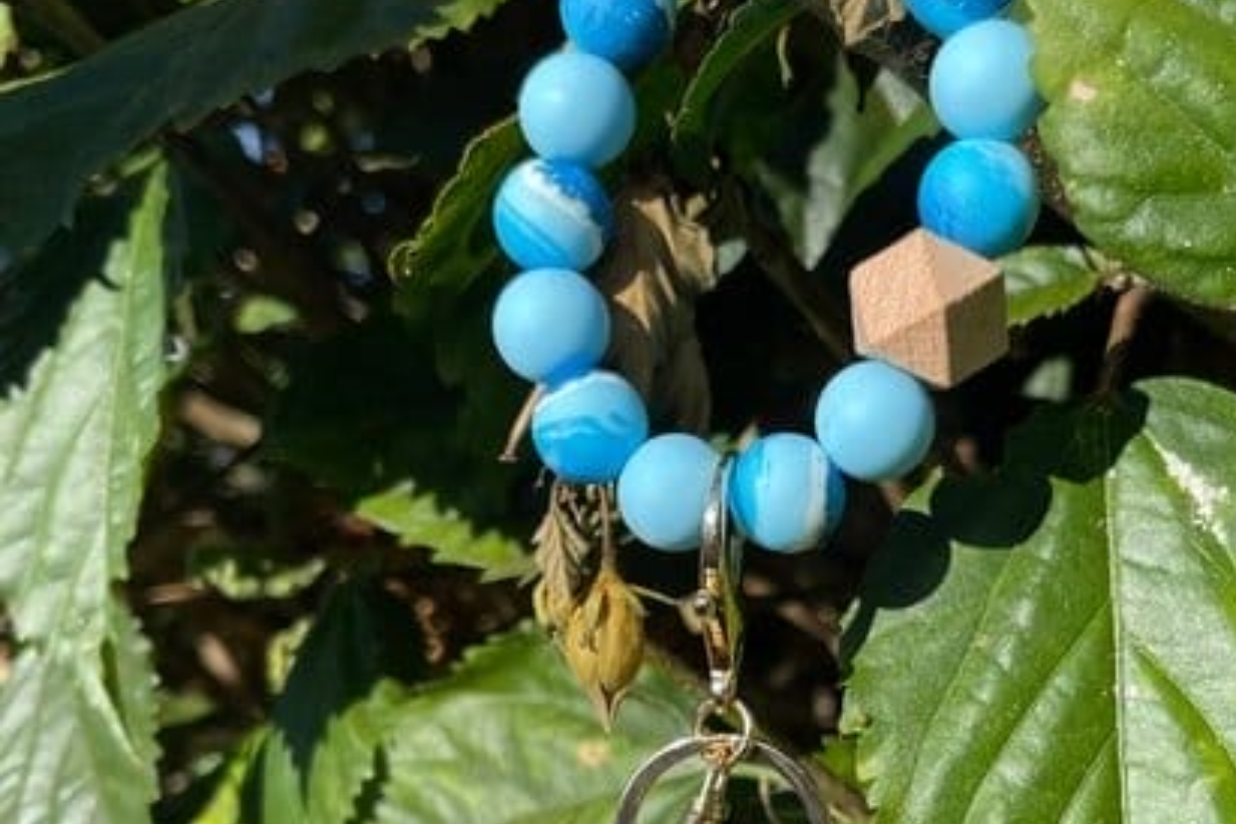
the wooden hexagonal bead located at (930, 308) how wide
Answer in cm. 2.0 centimetres.
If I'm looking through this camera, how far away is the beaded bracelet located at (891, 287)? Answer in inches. 17.4 inches.
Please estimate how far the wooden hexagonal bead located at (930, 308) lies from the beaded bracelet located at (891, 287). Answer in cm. 0.8 centimetres.
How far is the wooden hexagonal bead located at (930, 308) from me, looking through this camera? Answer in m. 0.437 metres.
